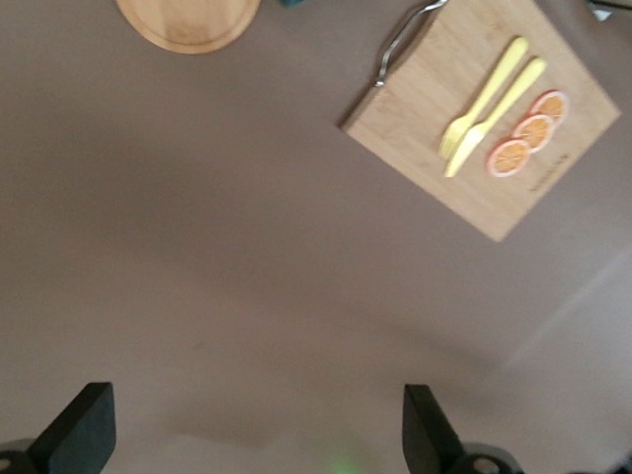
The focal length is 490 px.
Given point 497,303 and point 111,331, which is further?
point 497,303

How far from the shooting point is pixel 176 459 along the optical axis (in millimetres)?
807

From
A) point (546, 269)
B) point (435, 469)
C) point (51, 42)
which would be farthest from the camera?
point (546, 269)

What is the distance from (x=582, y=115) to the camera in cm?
67.6

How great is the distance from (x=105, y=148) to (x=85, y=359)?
304mm

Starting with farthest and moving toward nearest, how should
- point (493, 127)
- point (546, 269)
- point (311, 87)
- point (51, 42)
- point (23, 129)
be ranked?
point (546, 269) > point (493, 127) > point (311, 87) > point (23, 129) > point (51, 42)

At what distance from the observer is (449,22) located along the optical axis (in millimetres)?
538

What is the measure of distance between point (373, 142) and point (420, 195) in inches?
4.96

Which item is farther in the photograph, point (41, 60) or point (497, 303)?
point (497, 303)

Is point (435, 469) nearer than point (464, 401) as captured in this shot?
Yes

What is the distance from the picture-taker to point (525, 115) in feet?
2.09

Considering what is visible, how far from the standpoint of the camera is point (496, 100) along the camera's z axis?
1.987 ft

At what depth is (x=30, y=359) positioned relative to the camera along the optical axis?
610 mm

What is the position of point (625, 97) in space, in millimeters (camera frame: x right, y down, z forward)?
(431, -195, 700)

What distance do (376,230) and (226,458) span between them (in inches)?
19.29

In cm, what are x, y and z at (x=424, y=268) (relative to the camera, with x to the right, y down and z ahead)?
(16.3, 4.8, 75.3)

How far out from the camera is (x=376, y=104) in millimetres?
560

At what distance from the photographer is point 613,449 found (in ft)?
4.51

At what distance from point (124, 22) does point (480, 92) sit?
40.8 centimetres

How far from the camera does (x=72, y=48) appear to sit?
0.44 metres

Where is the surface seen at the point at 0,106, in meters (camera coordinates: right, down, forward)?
(-0.301, -0.124, 0.446)

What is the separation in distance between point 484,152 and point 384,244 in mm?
180

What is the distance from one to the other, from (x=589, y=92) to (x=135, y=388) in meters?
0.74
